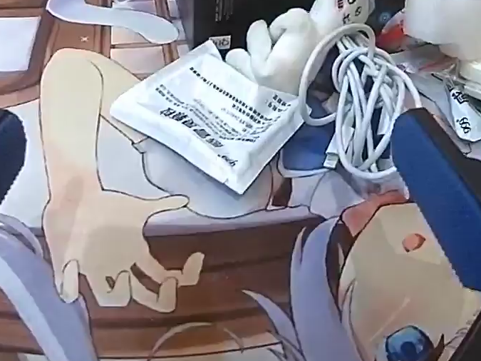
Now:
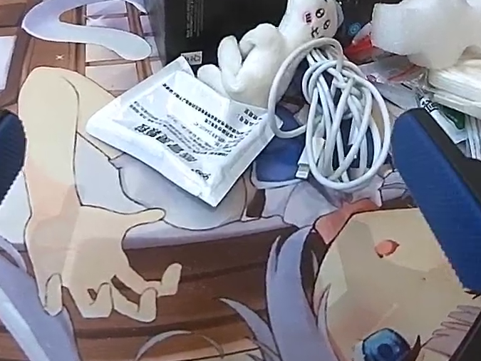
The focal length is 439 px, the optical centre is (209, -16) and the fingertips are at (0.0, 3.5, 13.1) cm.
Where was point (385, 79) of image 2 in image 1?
[415, 69]
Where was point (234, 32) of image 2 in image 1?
[264, 16]
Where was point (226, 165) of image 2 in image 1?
[254, 152]
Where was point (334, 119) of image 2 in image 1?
[365, 107]
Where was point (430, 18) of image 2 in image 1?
[463, 7]
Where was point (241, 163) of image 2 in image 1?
[268, 150]
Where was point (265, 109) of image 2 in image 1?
[295, 95]
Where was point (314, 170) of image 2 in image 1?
[343, 159]
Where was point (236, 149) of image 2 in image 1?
[264, 135]
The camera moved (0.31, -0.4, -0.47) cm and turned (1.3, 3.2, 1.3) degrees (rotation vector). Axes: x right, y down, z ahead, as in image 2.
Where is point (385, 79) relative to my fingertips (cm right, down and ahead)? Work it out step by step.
In image 1: (415, 69)
Lens distortion: too large to triangulate
Depth by eye ≈ 22.9 cm
Right of the camera ≈ 9.9 cm
Down from the camera ≈ 5.3 cm
Offset = (right, down, depth) - fingertips = (9.9, 5.3, 22.9) - (0.0, 3.5, 13.1) = (9.9, 1.8, 9.8) cm
Between the fingers? no
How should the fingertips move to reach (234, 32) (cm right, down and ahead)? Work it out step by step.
In image 1: (264, 16)
Lens distortion: small
Corrected for the turn = (264, 16) rotated by (-1.3, -3.2, -1.3) degrees = (240, 25)
Disparity in y = 25 - 32 = -7 px, too small to triangulate
Depth by eye ≈ 24.8 cm
Right of the camera = (x - centre x) × depth / focal length = (234 - 209) × 24.8 / 439 = 1.4 cm
Down from the camera = (y - centre y) × depth / focal length = (32 - (-16)) × 24.8 / 439 = 2.7 cm
Offset = (right, down, depth) - fingertips = (1.4, 2.7, 24.8) - (0.0, 3.5, 13.1) = (1.4, -0.8, 11.7) cm
Between the fingers? no
